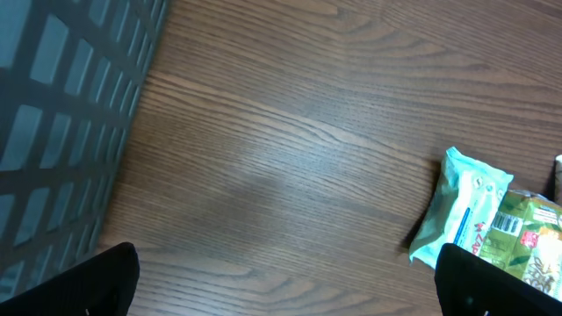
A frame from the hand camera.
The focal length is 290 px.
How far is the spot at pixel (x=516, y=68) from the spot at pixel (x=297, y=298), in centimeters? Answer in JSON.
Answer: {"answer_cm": 35.5}
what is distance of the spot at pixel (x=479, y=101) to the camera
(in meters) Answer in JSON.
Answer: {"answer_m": 0.317}
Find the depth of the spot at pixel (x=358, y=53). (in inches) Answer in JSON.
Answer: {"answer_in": 11.8}
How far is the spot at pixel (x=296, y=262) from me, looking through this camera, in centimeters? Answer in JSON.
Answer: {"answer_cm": 29.2}
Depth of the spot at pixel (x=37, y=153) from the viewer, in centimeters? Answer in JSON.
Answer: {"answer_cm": 12.4}
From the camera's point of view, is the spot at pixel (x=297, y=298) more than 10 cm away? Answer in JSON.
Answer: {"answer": true}
